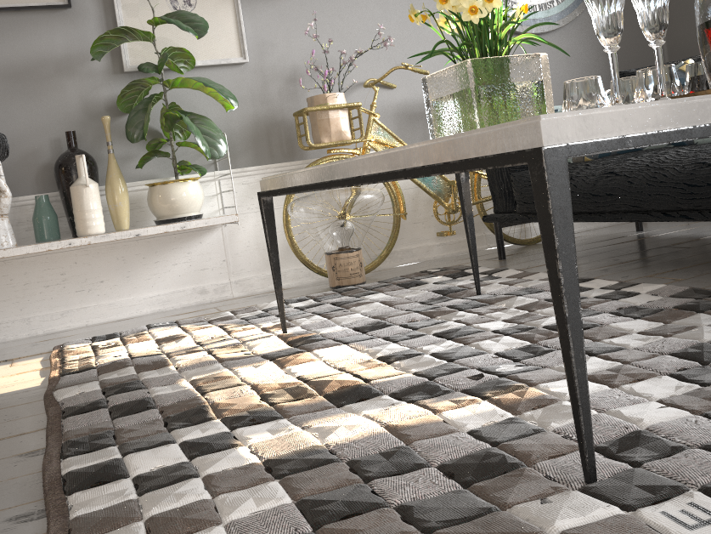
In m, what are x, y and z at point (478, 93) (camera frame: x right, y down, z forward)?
(0.27, -0.37, 1.60)

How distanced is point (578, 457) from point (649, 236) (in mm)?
2720

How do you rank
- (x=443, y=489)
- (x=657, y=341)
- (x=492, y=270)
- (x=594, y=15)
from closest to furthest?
(x=443, y=489) → (x=594, y=15) → (x=657, y=341) → (x=492, y=270)

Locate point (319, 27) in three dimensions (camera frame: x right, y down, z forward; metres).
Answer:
(-0.18, -1.19, 3.66)

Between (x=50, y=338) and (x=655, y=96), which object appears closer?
(x=655, y=96)

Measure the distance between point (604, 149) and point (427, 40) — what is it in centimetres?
307

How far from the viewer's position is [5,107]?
316 cm

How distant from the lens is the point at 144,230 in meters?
3.11

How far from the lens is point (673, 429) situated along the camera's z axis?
116cm

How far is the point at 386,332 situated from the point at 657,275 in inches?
40.5

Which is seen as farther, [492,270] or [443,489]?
[492,270]

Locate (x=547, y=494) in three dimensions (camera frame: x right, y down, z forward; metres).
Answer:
(0.25, 0.29, 1.00)

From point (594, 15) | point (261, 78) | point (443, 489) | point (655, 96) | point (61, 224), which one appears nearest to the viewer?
point (443, 489)

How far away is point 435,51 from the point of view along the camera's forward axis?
5.63 ft

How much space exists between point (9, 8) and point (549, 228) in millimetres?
2938

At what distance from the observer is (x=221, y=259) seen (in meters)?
3.54

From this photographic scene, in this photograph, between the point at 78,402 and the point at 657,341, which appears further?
the point at 78,402

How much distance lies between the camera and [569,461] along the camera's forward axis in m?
1.10

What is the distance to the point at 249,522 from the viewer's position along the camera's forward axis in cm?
104

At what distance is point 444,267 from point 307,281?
2.33 ft

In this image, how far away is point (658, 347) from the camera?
1633 millimetres

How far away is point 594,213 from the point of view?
2.83 metres

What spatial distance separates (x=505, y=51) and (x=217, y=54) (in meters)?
2.10
